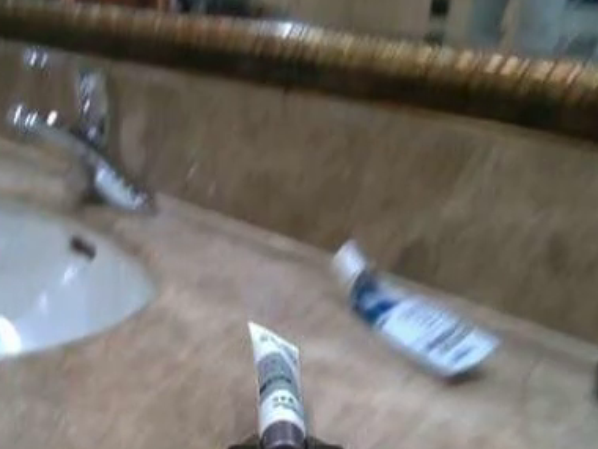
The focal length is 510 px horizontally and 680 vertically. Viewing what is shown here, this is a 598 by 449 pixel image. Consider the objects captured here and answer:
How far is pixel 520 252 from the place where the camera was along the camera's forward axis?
0.487m

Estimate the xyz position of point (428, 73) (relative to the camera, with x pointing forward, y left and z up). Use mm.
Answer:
(502, -120, 104)

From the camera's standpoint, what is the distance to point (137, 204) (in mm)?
607

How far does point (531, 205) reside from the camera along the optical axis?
0.480 meters

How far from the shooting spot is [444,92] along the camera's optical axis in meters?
0.504

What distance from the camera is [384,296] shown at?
449 millimetres

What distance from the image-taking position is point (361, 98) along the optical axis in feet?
1.797

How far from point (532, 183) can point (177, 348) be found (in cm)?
33.4

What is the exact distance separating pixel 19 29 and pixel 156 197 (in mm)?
332

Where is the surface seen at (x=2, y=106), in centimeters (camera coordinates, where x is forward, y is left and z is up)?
(82.9, 49.4, 14.8)

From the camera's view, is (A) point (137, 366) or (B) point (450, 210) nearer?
(A) point (137, 366)

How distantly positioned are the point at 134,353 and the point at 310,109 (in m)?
0.313

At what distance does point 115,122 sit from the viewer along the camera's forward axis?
70.3 cm

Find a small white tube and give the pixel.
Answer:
[274,374]

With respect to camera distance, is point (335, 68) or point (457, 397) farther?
point (335, 68)

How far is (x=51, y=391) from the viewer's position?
0.277m

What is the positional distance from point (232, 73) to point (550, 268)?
37.4cm

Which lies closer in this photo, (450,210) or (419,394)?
(419,394)
